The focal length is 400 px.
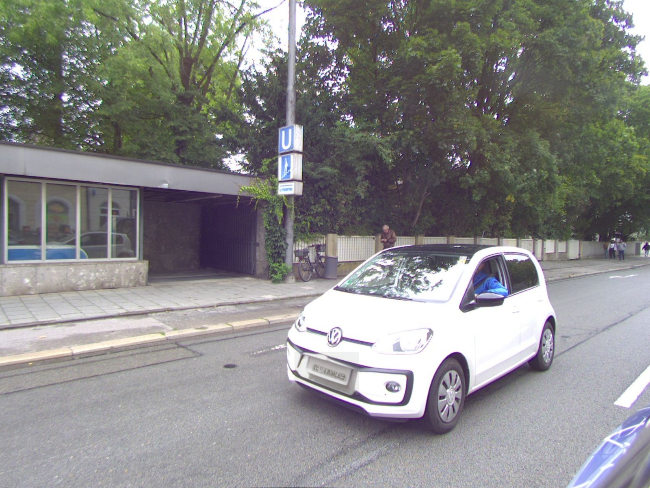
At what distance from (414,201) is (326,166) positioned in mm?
6012

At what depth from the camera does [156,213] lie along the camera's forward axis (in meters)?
13.9

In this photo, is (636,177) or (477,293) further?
(636,177)

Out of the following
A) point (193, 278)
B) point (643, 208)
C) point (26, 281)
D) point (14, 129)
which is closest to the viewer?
point (26, 281)

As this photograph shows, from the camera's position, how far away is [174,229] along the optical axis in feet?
47.4

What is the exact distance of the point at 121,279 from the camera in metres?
9.46

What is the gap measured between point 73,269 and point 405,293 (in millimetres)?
7529

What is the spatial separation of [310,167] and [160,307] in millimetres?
6658

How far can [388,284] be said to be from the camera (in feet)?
17.0

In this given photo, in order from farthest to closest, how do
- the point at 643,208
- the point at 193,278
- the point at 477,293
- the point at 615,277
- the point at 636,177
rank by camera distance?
the point at 643,208, the point at 636,177, the point at 615,277, the point at 193,278, the point at 477,293

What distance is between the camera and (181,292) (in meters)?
9.46

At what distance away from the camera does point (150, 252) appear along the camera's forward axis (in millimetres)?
13851

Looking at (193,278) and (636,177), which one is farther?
(636,177)

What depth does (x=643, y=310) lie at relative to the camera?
9585 mm

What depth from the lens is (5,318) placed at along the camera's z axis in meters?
6.21

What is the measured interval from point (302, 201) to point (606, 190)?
90.1ft

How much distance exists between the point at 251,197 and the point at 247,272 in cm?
270

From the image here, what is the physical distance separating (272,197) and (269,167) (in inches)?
37.8

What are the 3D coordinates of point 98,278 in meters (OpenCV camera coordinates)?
(-5.33, 0.78, 9.09)

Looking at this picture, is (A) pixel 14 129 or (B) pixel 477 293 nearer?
(B) pixel 477 293

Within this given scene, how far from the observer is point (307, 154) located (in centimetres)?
1282

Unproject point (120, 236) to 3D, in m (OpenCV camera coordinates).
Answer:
(-6.93, -0.23, 13.11)

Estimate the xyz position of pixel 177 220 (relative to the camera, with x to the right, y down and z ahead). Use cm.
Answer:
(-545, -83, 1452)
